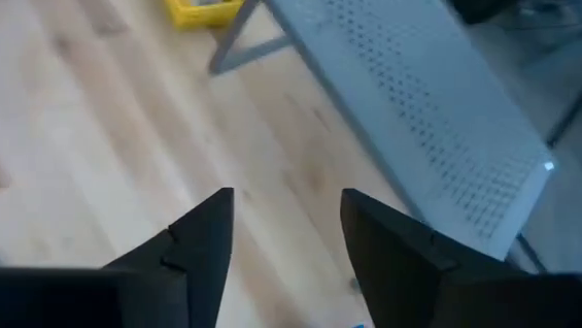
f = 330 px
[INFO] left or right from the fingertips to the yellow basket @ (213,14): left
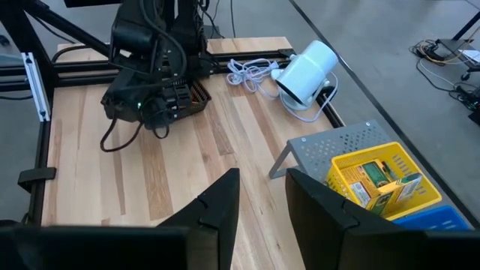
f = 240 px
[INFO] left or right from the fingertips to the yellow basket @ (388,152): right
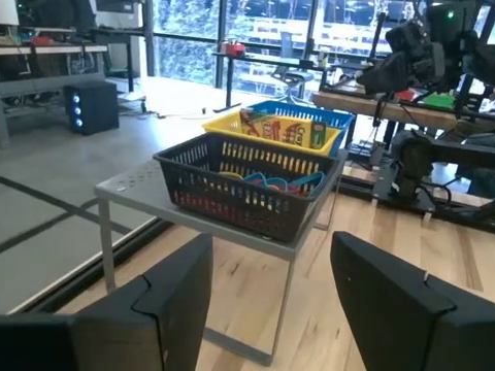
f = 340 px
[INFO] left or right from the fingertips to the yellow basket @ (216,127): left
